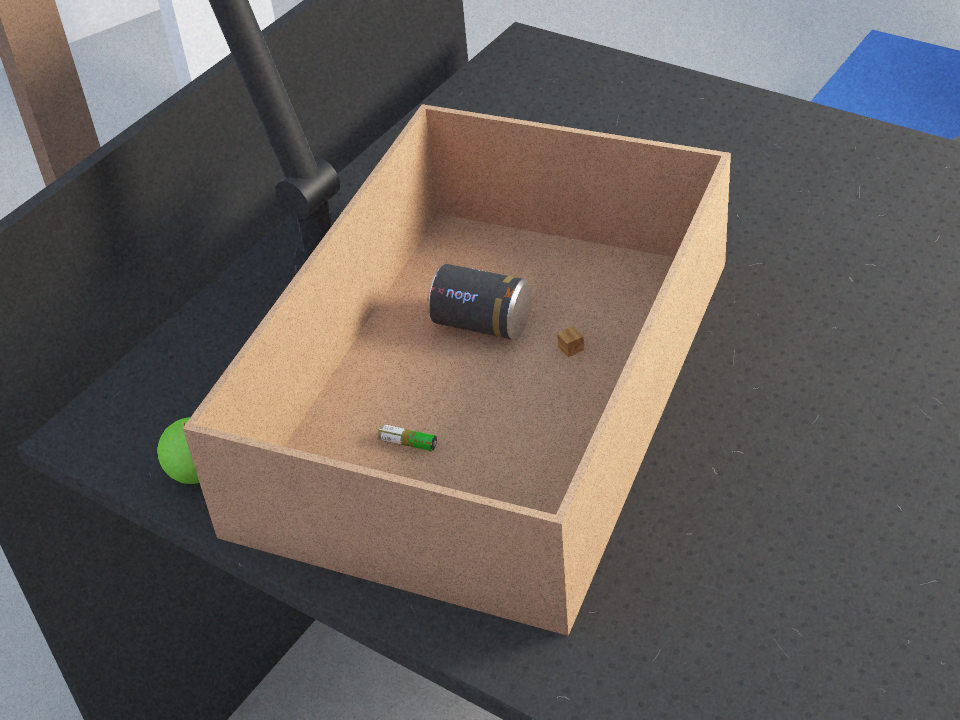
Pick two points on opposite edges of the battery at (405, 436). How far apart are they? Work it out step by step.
Real span ~ 6.8 cm
Endpoints: (378, 431), (435, 443)
Apparent span = sqrt((435 - 378)**2 + (443 - 431)**2) = 58 px
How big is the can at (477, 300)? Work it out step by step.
Real span ~ 12.4 cm
Endpoints: (428, 290), (529, 311)
Apparent span = sqrt((529 - 428)**2 + (311 - 290)**2) = 103 px
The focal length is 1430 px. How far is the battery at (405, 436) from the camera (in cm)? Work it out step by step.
Depth = focal length * real span / apparent span = 1430 * 6.8 / 58 = 167.7 cm
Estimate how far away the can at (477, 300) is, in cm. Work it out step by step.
Depth = focal length * real span / apparent span = 1430 * 12.4 / 103 = 172.2 cm
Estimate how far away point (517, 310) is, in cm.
169.6
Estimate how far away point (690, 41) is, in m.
3.975
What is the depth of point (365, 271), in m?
1.741
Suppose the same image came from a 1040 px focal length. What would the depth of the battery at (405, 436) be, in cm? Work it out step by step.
Depth = focal length * real span / apparent span = 1040 * 6.8 / 58 = 121.9 cm
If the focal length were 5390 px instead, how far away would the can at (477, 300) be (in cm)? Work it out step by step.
Depth = focal length * real span / apparent span = 5390 * 12.4 / 103 = 648.9 cm
